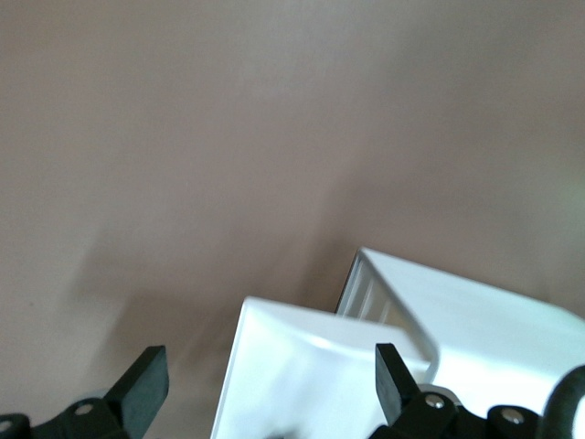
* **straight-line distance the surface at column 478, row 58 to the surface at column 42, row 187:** 0.643 m
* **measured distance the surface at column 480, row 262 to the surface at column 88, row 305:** 0.617 m
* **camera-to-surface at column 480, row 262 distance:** 0.558 m
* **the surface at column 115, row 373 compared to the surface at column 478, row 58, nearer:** the surface at column 478, row 58
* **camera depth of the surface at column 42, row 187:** 0.500 m
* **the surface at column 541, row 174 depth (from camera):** 0.531 m
